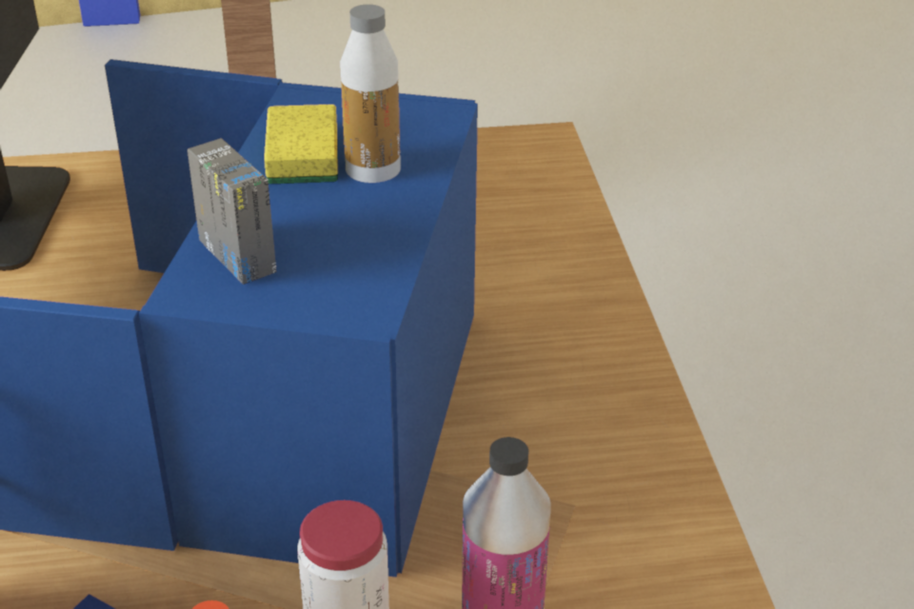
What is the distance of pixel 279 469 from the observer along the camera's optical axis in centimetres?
111.5

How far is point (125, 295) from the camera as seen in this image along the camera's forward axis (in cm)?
150.0

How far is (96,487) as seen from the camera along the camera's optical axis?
1154mm

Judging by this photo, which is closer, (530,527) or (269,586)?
(530,527)

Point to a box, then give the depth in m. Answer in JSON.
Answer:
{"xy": [232, 210], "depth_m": 1.031}

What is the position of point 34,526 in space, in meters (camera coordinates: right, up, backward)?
(-0.380, -0.200, -1.198)

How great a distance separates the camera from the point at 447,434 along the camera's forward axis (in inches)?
51.95

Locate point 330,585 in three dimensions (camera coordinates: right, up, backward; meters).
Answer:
(-0.096, -0.213, -1.009)

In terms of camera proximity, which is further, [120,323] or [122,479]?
[122,479]

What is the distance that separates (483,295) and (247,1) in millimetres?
994

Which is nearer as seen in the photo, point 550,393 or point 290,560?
point 290,560

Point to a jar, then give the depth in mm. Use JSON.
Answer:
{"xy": [343, 558], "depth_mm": 996}

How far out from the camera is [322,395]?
3.465ft

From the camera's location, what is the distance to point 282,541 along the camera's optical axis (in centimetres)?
116.9

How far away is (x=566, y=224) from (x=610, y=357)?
0.258m

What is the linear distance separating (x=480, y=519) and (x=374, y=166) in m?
0.340

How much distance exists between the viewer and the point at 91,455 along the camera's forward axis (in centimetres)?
113.1

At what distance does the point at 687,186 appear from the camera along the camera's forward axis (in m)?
3.204

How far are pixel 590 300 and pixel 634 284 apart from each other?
0.060 meters
